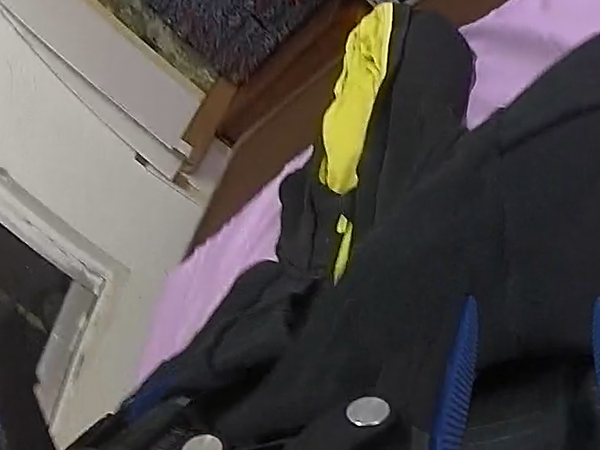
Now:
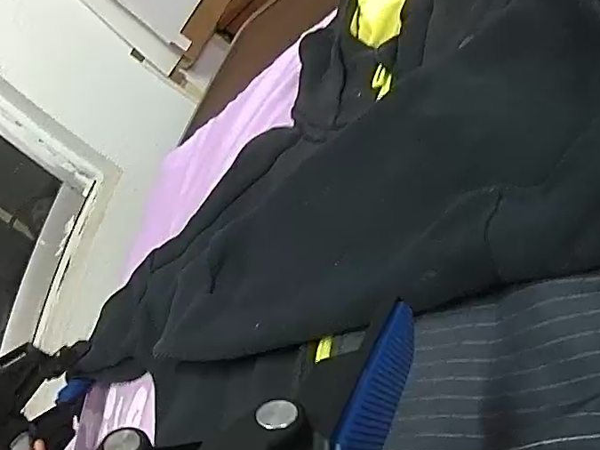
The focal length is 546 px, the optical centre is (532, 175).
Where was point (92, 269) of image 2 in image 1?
[105, 367]
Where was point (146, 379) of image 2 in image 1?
out of view
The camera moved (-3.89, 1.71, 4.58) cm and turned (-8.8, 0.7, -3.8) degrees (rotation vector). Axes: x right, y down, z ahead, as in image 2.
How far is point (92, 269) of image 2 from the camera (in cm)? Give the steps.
In image 1: (105, 367)
Lens distortion: too large to triangulate
Depth ~ 93.0 cm
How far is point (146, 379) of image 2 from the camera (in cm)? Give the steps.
In image 1: out of view, so can't triangulate
Depth ~ 31.1 cm
